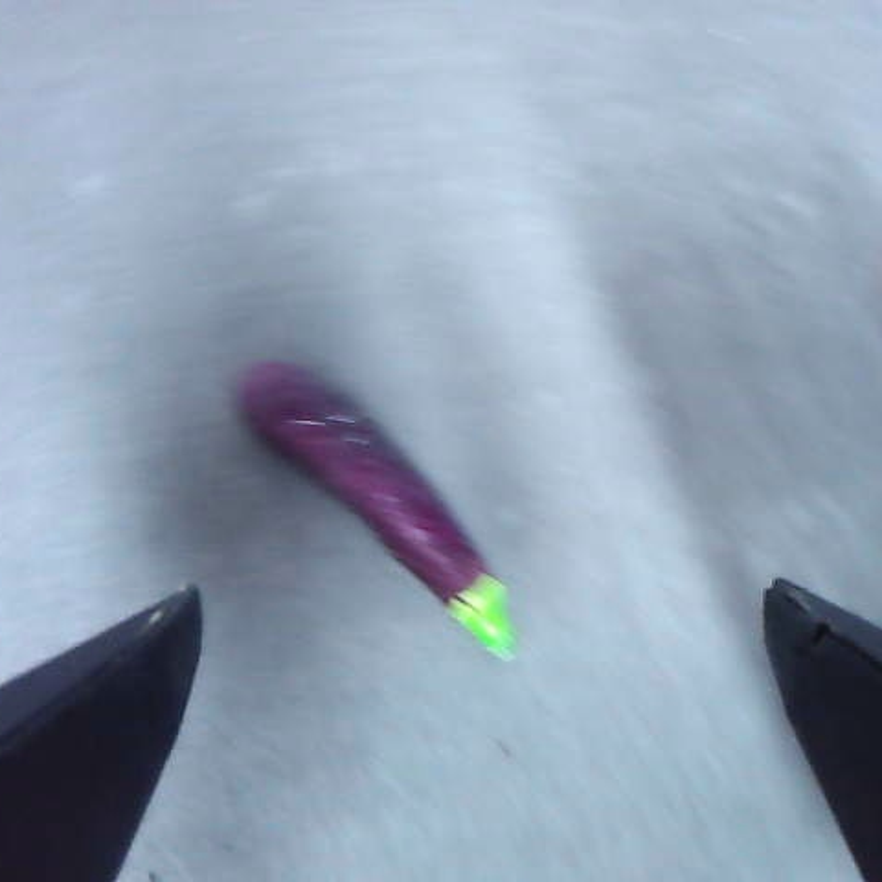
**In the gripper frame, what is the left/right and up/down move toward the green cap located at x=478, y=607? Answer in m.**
left 0.004 meters and down 0.127 meters

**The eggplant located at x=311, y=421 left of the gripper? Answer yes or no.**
yes

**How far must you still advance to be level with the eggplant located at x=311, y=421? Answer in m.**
0.239 meters

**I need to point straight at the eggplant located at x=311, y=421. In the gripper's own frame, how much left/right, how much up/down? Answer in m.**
left 0.079 meters and down 0.051 meters

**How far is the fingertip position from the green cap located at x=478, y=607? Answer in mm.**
243 millimeters

